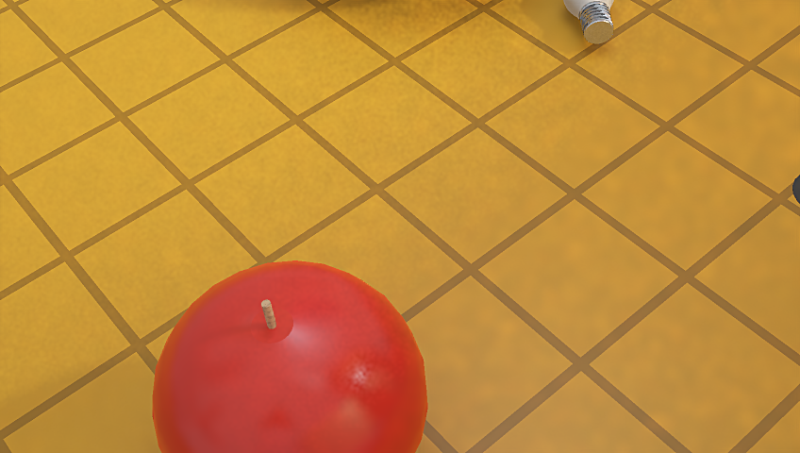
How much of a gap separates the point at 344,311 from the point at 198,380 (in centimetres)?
4.4

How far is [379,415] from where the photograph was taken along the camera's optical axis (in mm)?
263

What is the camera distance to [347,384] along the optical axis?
259 millimetres

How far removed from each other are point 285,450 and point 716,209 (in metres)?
0.210

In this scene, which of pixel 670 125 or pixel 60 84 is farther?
pixel 60 84

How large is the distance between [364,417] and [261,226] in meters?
0.146

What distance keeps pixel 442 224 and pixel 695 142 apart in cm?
11.4

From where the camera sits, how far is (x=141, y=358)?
0.351 metres

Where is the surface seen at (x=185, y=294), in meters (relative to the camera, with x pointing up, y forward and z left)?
(-0.026, 0.369, 0.082)

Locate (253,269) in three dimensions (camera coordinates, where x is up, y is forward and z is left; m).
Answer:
(-0.013, 0.290, 0.044)

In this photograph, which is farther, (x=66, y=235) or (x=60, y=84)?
(x=60, y=84)

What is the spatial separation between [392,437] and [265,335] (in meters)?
0.045

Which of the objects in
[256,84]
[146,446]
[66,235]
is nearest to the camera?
[146,446]

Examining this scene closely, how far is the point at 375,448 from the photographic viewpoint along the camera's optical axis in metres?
0.264

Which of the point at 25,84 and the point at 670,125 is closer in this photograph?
the point at 670,125

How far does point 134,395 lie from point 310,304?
0.348ft

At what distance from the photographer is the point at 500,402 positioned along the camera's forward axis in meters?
0.331

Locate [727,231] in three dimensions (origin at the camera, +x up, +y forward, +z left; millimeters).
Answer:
(-2, 373, -127)

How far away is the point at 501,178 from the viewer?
39.8 cm

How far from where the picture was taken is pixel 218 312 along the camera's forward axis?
27.2 cm

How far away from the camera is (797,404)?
0.324 metres

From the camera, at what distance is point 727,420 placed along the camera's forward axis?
12.66 inches

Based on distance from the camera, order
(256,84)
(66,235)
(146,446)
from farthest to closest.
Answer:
(256,84), (66,235), (146,446)
